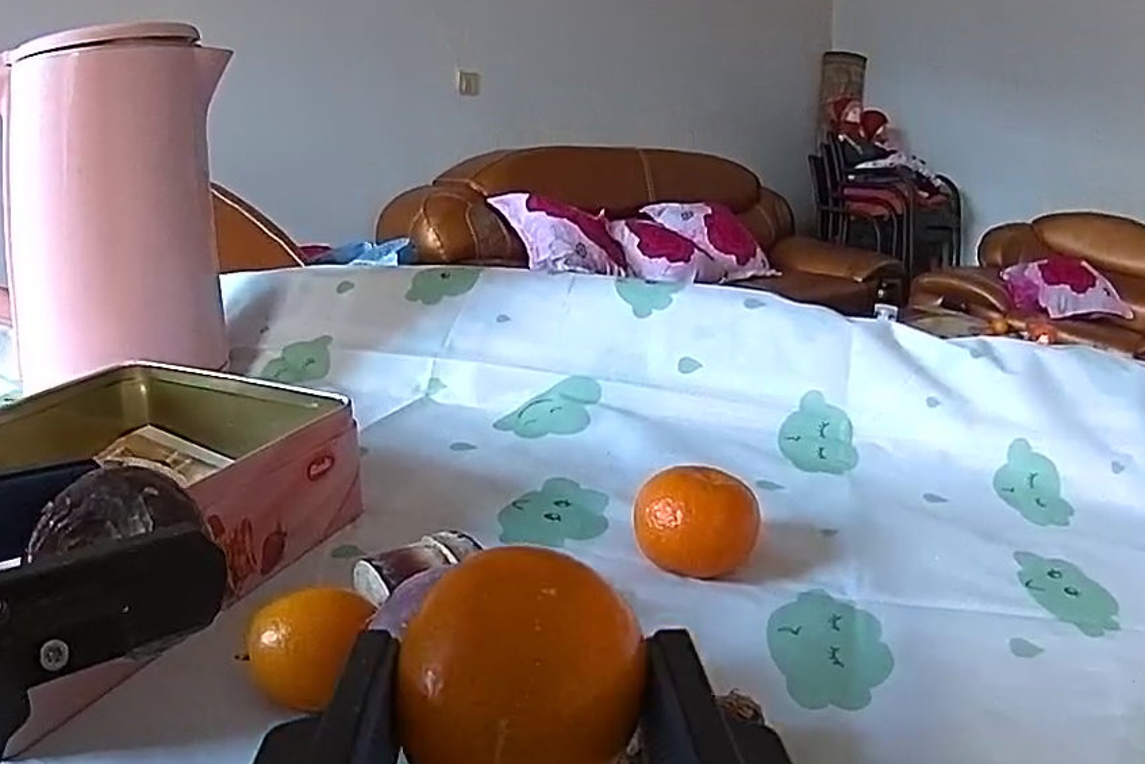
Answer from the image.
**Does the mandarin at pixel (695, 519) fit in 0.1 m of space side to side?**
Yep.

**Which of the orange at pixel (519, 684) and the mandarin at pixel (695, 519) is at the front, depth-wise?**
The orange.

